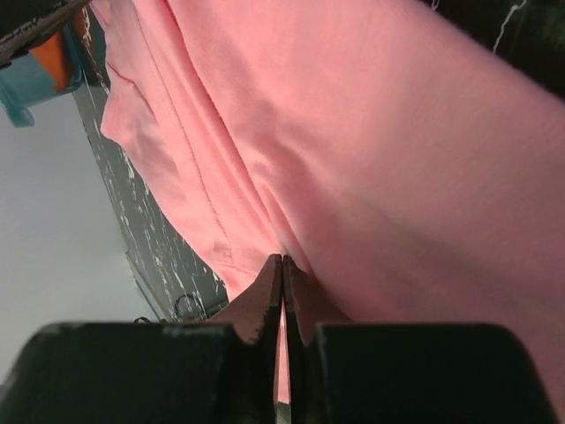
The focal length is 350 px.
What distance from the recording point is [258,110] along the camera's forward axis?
0.13m

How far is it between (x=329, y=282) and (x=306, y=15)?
8.6 centimetres

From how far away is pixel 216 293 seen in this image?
290mm

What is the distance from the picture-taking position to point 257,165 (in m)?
0.13

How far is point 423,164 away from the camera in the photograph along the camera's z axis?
0.08 metres

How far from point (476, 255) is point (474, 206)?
1.3cm

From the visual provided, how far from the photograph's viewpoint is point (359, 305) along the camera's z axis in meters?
0.12

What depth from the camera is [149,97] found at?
0.20 m

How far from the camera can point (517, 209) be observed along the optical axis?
0.233 feet

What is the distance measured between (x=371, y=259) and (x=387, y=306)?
0.02 meters

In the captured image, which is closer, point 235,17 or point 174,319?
point 235,17

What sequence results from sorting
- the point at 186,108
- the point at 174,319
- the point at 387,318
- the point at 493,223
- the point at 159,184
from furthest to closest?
1. the point at 174,319
2. the point at 159,184
3. the point at 186,108
4. the point at 387,318
5. the point at 493,223

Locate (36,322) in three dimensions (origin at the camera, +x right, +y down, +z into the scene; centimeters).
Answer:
(-52.3, 22.4, 71.6)

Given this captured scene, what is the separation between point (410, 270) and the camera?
0.10 metres

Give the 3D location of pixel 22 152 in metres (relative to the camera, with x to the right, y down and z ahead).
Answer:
(-0.429, -0.103, 0.556)

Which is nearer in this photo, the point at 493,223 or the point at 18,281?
the point at 493,223

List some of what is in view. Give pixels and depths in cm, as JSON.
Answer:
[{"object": "shirt", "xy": [397, 132], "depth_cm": 8.5}]

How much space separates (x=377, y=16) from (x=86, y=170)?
67.2cm
